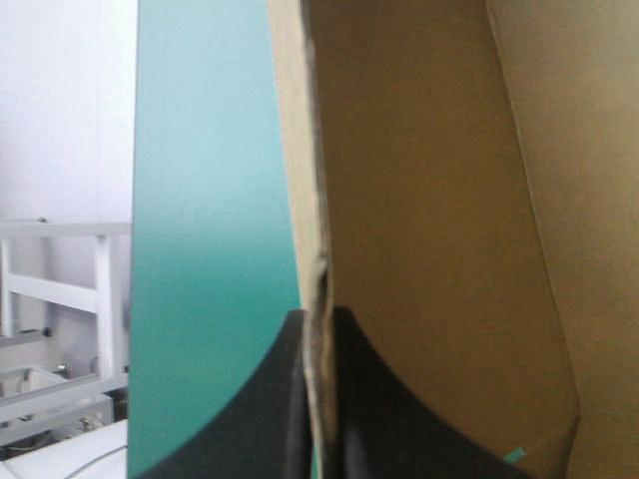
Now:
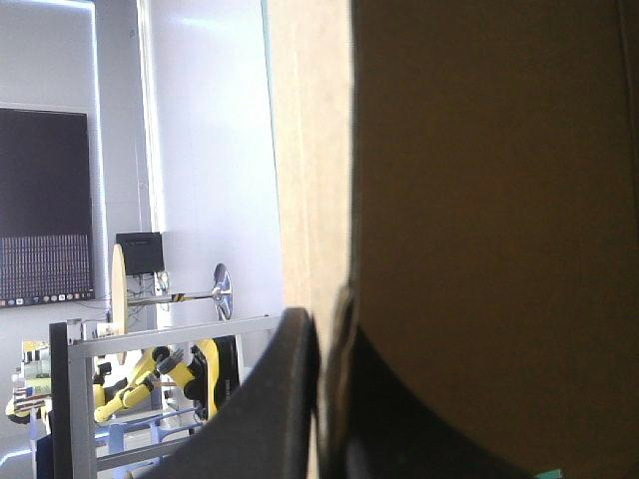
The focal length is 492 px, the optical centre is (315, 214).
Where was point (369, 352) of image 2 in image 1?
on the gripper
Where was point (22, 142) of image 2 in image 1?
out of view
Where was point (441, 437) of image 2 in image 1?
on the gripper
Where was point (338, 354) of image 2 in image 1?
on the gripper
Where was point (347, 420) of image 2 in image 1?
on the gripper
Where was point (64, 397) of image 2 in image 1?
out of view
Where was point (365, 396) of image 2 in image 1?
on the gripper
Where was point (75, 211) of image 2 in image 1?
out of view
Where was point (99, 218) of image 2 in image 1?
out of view
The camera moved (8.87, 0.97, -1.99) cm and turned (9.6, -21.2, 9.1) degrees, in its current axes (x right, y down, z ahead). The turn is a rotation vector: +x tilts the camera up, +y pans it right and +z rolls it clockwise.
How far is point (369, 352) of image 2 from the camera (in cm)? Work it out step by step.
In image 1: it moves with the camera, so can't triangulate
Estimated depth ≈ 9.3 cm
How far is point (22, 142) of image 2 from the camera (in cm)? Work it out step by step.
In image 1: out of view, so can't triangulate
Estimated depth ≈ 407.9 cm
